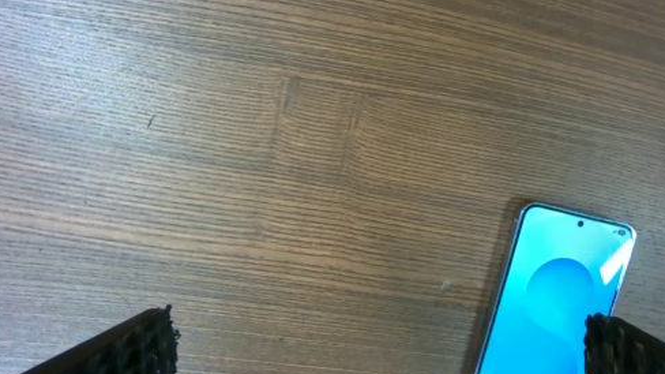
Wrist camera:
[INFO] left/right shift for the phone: Right 103mm
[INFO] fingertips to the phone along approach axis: 134mm
